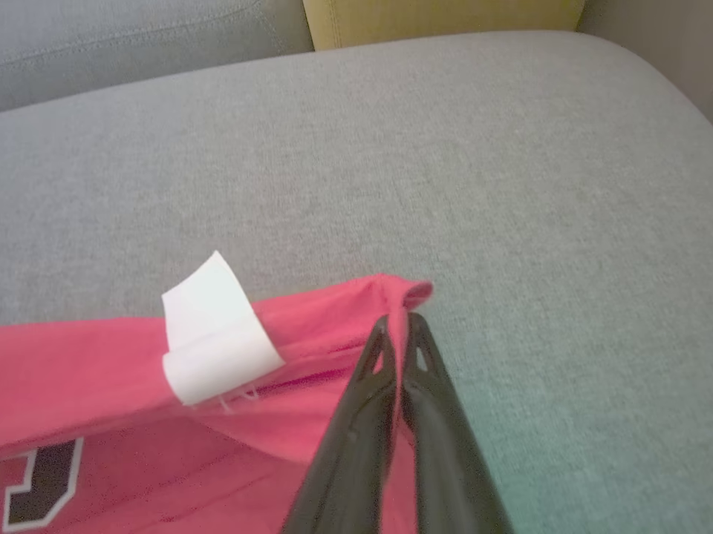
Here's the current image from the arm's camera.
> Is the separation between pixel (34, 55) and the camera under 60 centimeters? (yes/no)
yes
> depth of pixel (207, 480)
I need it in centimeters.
13.9 centimeters
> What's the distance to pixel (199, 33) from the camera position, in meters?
0.425 meters
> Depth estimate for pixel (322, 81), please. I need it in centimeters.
27.9 centimeters
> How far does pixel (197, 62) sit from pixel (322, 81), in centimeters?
23.6 centimeters
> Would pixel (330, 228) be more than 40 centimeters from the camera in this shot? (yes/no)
no
